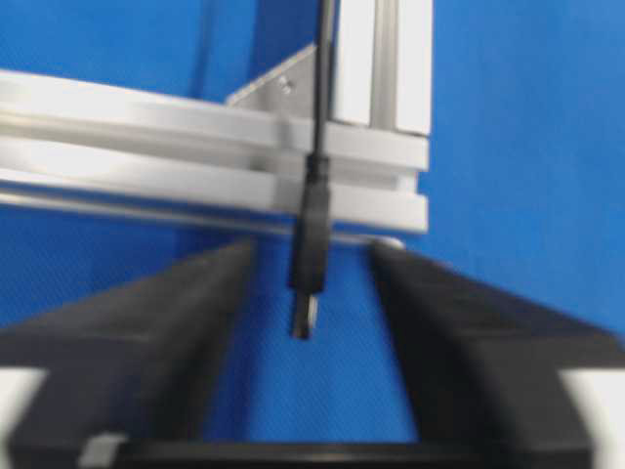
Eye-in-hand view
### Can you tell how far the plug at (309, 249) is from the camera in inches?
6.3

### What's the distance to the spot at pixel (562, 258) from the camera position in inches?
8.6

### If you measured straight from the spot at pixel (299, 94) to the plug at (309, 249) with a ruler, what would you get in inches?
2.1

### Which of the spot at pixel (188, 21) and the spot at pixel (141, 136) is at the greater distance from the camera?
spot at pixel (188, 21)

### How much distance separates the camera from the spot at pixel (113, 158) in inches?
6.5

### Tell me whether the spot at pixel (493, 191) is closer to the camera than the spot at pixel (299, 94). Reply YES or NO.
NO

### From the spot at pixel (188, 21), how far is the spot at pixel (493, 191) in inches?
4.8

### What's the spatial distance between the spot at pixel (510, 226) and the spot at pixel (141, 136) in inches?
5.1

